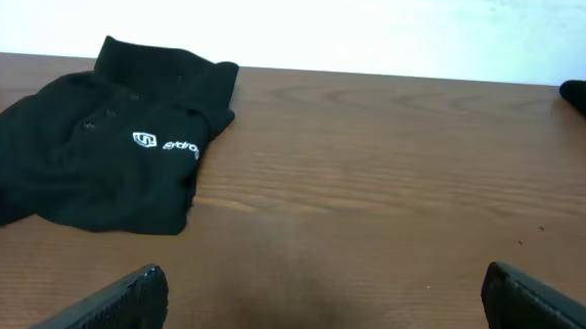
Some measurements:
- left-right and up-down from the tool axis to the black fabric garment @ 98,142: Left 22 centimeters, then down 5 centimeters
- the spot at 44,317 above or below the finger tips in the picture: Below
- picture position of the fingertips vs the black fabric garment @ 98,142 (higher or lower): Lower
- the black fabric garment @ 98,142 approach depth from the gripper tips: 23 centimeters
